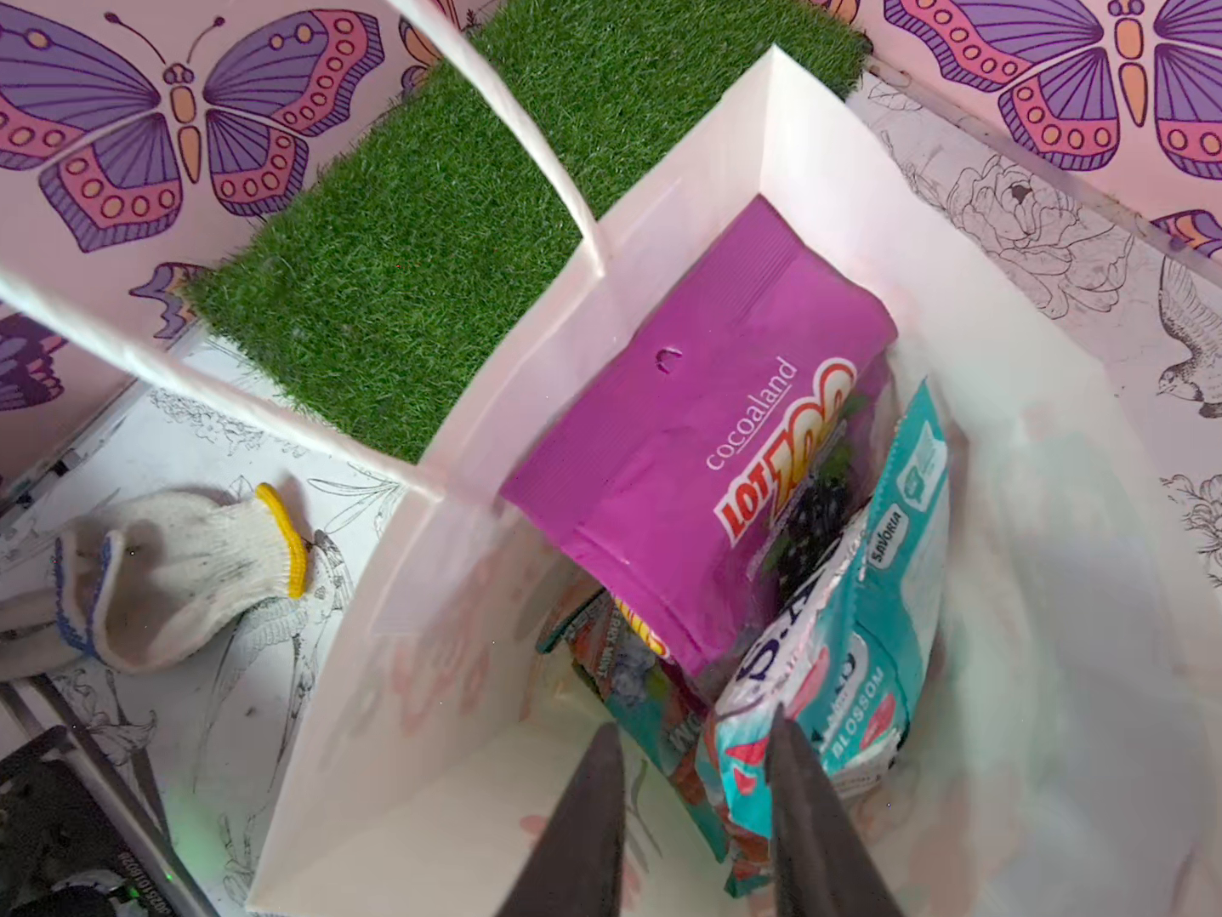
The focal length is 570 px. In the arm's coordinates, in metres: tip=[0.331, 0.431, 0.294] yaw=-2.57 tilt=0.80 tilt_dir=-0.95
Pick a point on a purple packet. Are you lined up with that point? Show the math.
Purple packet: at (661, 482)
Going straight down, the gripper lands at: (710, 714)
Offset right in the picture ≈ -0.014 m
Offset up in the picture ≈ 0.056 m
Picture right, in the arm's axes = (cos(yaw), sin(yaw)) = (cos(-2.57), sin(-2.57)) = (-0.841, -0.541)
Picture up, in the arm's axes = (-sin(yaw), cos(yaw)) = (0.541, -0.841)
Move = offset right · picture right + offset up · picture up = -0.014 · (-0.841, -0.541) + 0.056 · (0.541, -0.841) = (0.042, -0.040) m
Goal = tip + move = (0.331, 0.431) + (0.042, -0.040) = (0.373, 0.391) m
Length of the move = √(0.042² + (-0.040)²) = 0.058 m
Lined up (within 0.02 m)? 0.058 ≥ 0.02, so no
